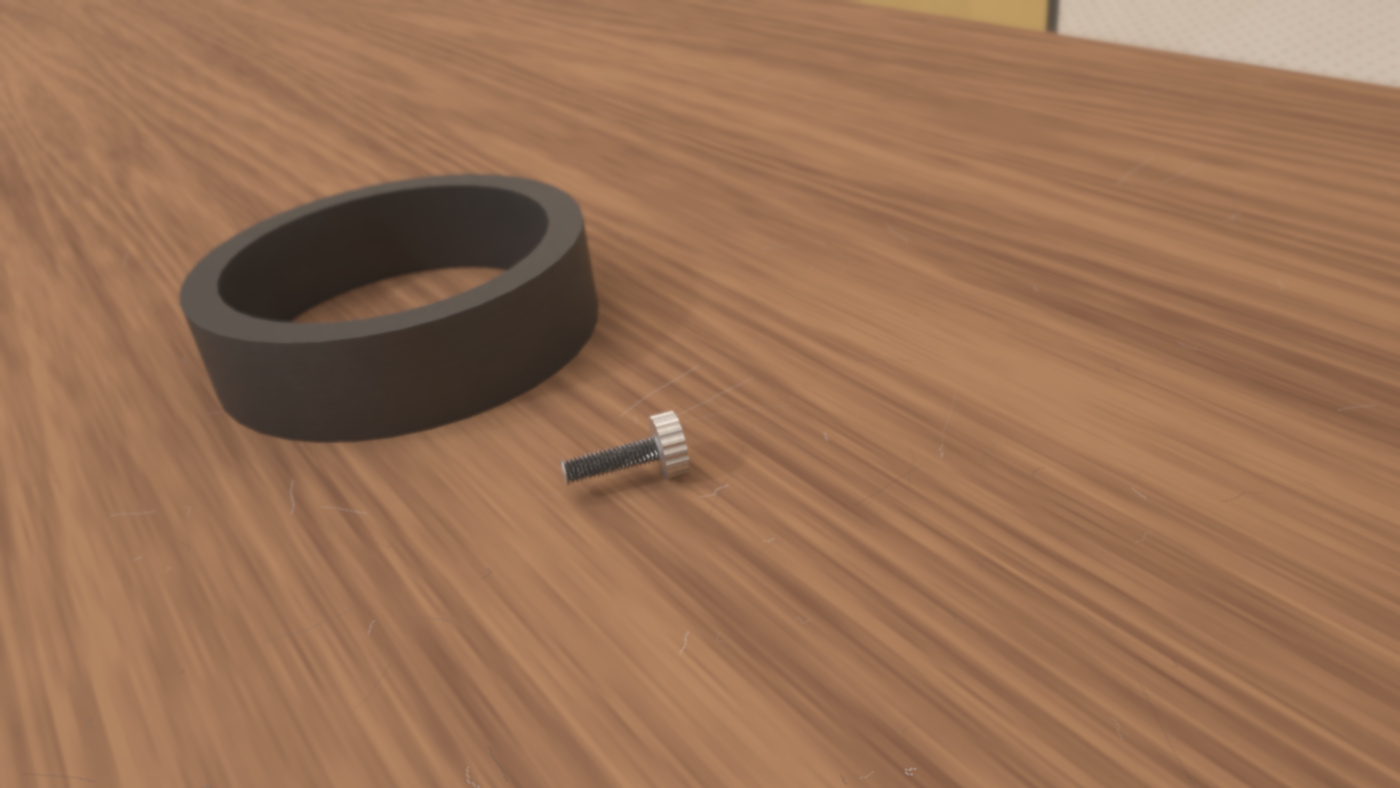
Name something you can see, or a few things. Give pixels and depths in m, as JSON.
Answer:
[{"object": "bolt", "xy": [636, 453], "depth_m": 0.196}]

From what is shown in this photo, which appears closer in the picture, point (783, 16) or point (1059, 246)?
point (1059, 246)

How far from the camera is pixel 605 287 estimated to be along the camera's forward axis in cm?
27.4

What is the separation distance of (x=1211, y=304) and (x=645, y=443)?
5.13 inches

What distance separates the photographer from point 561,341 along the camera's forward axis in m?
0.238

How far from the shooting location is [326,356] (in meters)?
0.212

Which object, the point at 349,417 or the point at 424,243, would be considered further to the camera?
the point at 424,243

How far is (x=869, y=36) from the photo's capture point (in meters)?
0.458

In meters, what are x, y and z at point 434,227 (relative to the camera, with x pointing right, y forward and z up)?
(-0.071, 0.288, 0.045)

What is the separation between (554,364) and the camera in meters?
0.237

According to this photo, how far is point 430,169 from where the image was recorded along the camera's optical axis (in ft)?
1.209

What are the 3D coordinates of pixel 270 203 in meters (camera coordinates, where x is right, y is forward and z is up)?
(-0.143, 0.356, 0.063)

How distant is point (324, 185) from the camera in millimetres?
366

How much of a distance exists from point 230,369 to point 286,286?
0.055m

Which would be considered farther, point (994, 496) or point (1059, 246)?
point (1059, 246)

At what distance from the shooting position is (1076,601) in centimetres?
16.2

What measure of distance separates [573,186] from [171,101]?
26.1 centimetres

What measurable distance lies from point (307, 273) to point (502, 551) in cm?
12.7
